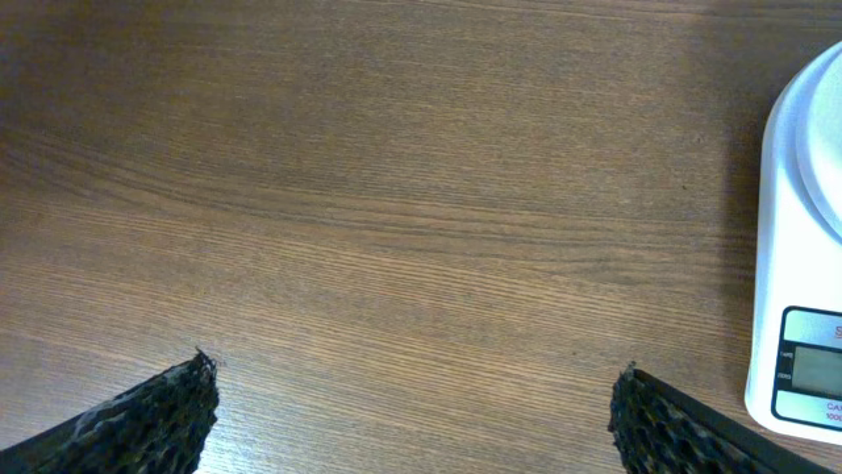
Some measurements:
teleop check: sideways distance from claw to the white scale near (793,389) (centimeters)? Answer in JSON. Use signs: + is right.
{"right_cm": 18.1}
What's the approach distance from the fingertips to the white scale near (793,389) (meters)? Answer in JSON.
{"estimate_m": 0.082}
